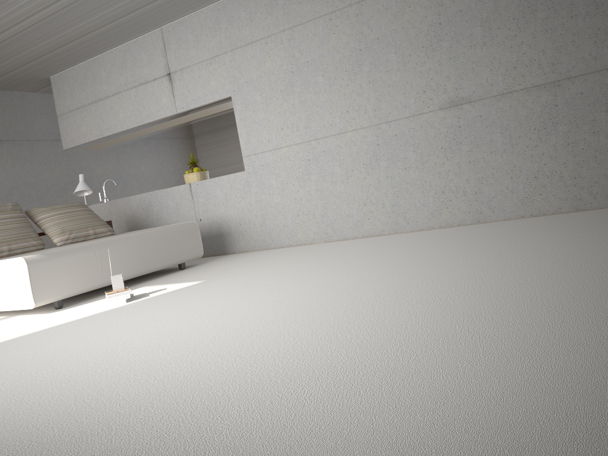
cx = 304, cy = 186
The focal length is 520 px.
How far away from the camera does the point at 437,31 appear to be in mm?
5204

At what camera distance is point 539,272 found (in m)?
2.69

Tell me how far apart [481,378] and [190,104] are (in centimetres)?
597

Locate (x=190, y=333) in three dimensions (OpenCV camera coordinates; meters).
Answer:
(-0.60, 0.78, 2.77)

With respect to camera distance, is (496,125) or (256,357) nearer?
(256,357)

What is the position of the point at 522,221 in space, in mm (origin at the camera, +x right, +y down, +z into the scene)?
(1965, 322, 4727)

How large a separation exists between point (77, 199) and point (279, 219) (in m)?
4.86

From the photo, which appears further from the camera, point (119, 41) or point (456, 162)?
point (119, 41)

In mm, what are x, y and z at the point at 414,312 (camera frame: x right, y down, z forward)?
(504, 574, 2389)

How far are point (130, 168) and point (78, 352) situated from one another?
8130mm

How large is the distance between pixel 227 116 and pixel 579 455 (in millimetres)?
11136

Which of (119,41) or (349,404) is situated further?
(119,41)

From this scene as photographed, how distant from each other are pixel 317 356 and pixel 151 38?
243 inches

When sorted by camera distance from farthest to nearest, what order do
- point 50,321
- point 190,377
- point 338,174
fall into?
point 338,174
point 50,321
point 190,377

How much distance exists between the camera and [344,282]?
3.40m

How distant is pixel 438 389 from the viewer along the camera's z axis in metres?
1.51

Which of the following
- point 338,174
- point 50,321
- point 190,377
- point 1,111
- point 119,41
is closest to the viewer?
point 190,377

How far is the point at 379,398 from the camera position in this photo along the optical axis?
5.03ft

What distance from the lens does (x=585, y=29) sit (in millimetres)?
4562

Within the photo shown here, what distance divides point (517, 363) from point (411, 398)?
36cm

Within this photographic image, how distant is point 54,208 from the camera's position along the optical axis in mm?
6309

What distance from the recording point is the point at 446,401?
4.69 ft

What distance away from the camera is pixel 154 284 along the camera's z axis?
512 centimetres
